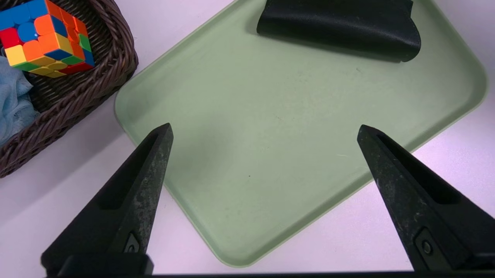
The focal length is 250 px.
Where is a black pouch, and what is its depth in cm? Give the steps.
Pixel: (340, 27)
Opposite edges: (256, 31), (418, 31)
Apparent size = 418 − 256 = 162 px
True size ≈ 17.2 cm
Distance = focal length × true size ÷ apparent size = 250 × 17.2 ÷ 162 = 26.5 cm
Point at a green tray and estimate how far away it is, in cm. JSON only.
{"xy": [270, 134], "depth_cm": 30.6}
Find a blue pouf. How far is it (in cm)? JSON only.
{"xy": [11, 100], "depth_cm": 25.6}
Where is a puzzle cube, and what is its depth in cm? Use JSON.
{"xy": [46, 37], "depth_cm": 24.1}
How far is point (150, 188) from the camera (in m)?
0.092
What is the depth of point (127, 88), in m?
0.310
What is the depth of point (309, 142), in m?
0.303
